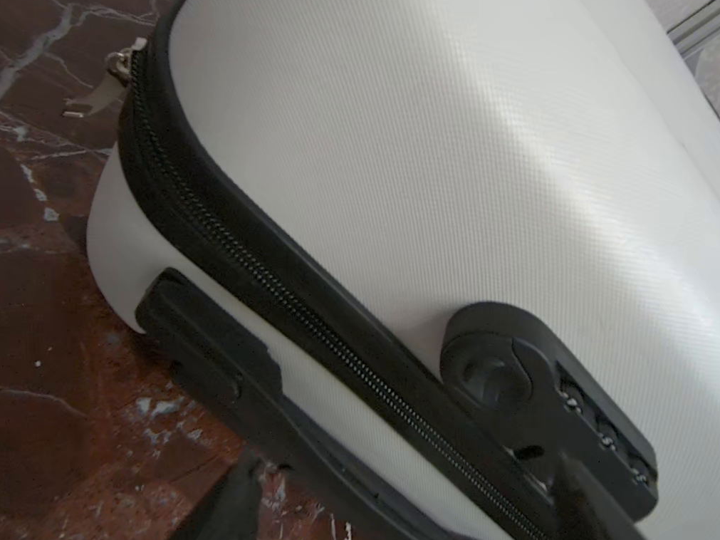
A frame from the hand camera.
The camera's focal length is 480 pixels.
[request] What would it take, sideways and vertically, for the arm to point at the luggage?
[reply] right: 0.9 centimetres and up: 2.6 centimetres
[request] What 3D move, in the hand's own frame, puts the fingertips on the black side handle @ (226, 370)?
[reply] left: 5.9 centimetres, down: 2.8 centimetres and forward: 6.2 centimetres
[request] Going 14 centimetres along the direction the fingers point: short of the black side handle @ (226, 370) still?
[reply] nope
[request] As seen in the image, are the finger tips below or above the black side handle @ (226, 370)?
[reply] below
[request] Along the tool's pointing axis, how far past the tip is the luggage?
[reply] approx. 4.9 centimetres
